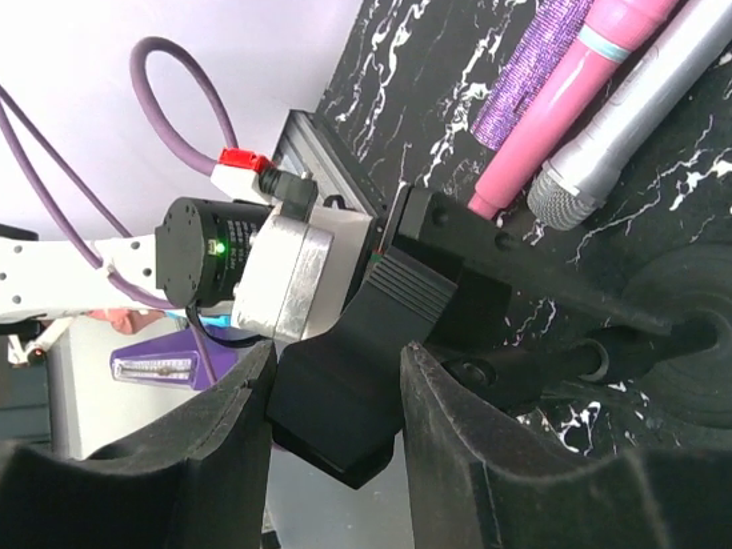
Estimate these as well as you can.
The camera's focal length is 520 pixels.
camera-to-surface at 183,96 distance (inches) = 26.4
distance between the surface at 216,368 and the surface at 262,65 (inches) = 20.2
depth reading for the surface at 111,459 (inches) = 2.6
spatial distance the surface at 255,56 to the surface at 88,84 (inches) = 8.0
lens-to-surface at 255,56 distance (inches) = 26.4
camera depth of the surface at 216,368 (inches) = 36.0
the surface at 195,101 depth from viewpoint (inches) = 26.8
